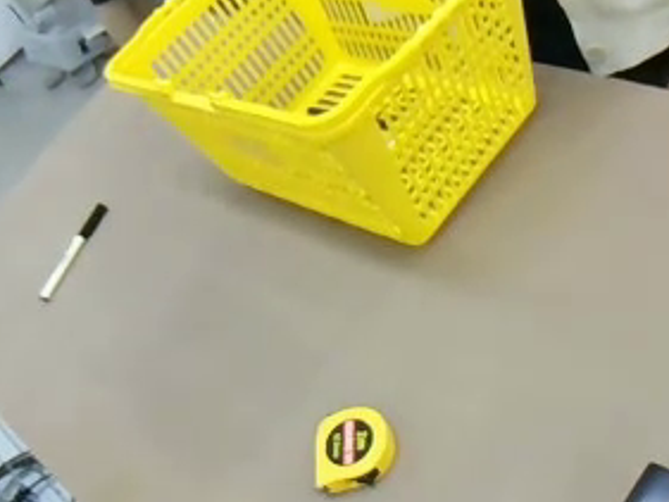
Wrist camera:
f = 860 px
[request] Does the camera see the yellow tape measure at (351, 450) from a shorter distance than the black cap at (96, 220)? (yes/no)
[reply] Yes
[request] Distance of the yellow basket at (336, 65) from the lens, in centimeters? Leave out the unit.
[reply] 95.7
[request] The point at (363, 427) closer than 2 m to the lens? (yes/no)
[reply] Yes
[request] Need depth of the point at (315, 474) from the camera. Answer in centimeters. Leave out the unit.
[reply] 64.6
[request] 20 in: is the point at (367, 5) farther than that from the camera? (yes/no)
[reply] Yes
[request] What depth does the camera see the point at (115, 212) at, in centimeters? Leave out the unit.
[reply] 101.3
